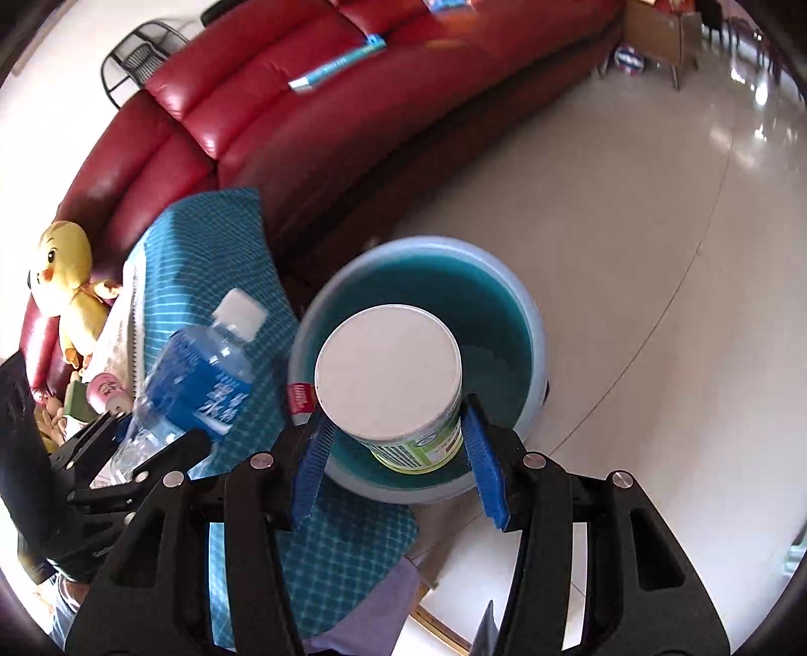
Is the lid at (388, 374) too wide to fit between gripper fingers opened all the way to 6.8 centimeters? no
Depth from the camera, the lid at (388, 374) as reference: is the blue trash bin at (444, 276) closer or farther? farther
